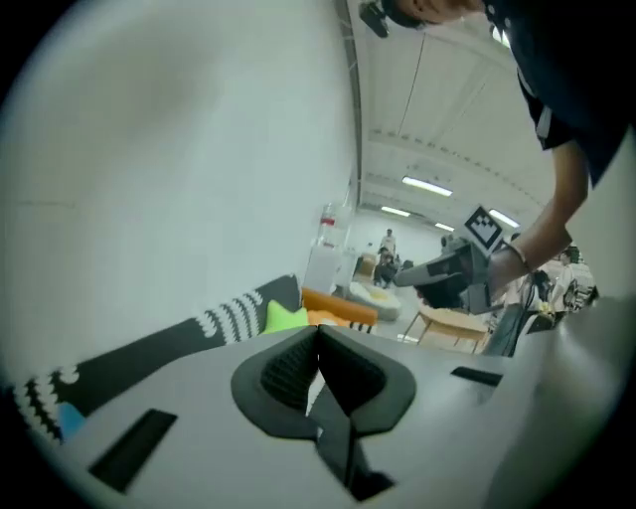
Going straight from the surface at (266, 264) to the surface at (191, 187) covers 500 millimetres.
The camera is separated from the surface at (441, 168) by 2327 millimetres.
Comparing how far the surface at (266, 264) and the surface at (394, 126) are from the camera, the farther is the surface at (394, 126).
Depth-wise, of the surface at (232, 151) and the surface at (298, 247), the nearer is the surface at (232, 151).
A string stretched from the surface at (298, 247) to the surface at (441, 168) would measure 3444 millimetres.
